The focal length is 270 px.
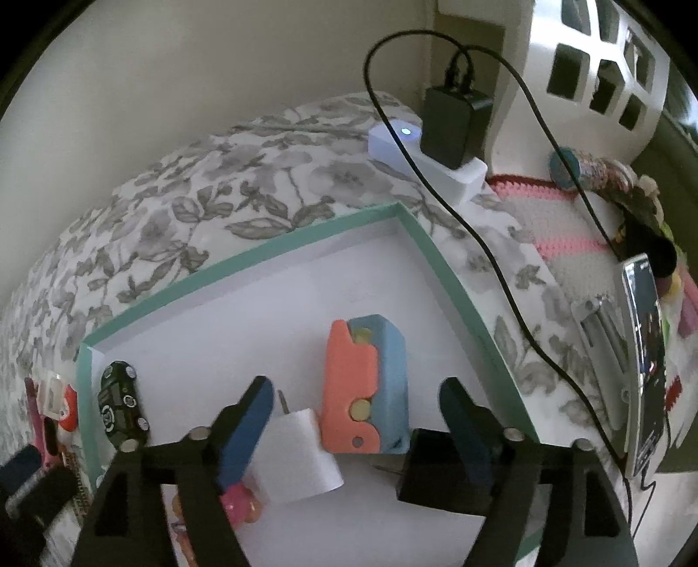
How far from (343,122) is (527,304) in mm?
299

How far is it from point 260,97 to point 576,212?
0.487m

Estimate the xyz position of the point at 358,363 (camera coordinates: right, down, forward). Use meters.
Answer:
(0.002, 0.026, 0.123)

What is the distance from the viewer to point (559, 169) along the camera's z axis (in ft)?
0.723

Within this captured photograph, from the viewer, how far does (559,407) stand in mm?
132

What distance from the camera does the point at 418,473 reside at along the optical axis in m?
0.100

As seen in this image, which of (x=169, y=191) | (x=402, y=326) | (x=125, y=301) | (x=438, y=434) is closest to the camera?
(x=438, y=434)

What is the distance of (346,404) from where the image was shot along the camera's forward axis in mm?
115

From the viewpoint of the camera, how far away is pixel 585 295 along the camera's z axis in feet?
0.576

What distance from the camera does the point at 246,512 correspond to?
98 millimetres

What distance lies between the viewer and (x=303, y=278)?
181 mm

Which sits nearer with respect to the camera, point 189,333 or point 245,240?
point 189,333

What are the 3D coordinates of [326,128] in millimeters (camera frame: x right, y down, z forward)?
(-35, -223, 280)

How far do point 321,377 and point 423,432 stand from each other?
67 millimetres

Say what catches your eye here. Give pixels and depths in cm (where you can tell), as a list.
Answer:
- black plug [441,473]: 9.5 cm
- white plug [301,454]: 10.9 cm
- black toy car [121,404]
- teal-rimmed white tray [279,255]: 17.3 cm
- white power strip [428,164]: 19.8 cm
- coral-and-blue block [365,384]: 11.7 cm

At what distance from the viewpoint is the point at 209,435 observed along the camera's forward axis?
0.234 feet

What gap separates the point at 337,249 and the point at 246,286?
0.070 metres

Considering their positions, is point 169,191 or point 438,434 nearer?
point 438,434
